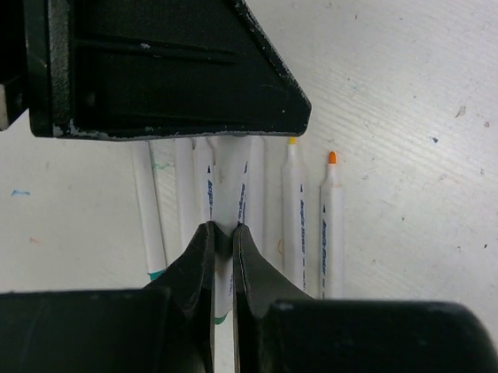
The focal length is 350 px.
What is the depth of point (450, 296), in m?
0.200
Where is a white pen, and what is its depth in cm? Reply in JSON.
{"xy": [330, 190], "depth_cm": 21.0}
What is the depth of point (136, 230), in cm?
23.9
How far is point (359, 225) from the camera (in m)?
0.209
